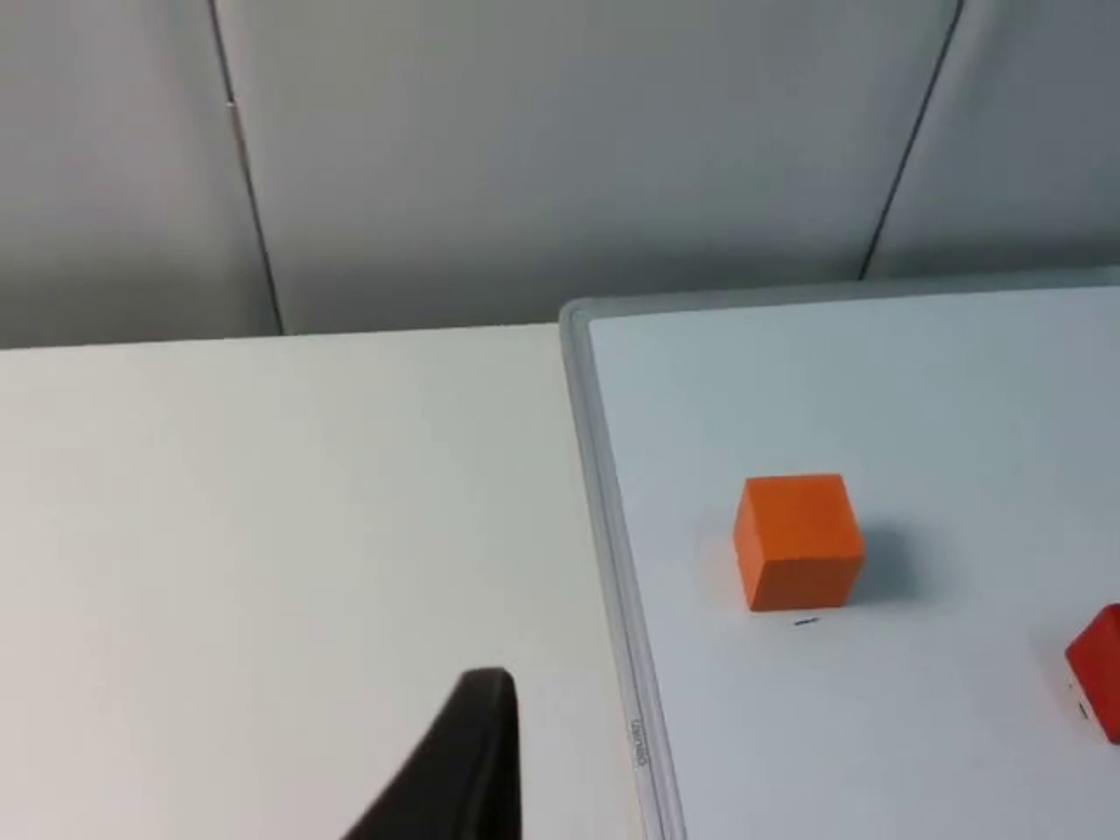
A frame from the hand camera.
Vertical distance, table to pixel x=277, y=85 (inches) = 6
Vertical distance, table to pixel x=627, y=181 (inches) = 3
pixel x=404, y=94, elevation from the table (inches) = 5
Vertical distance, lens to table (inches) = 19
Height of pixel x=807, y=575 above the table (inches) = 2
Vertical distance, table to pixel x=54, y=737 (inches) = 0
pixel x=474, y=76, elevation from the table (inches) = 6
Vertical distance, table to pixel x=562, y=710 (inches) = 0
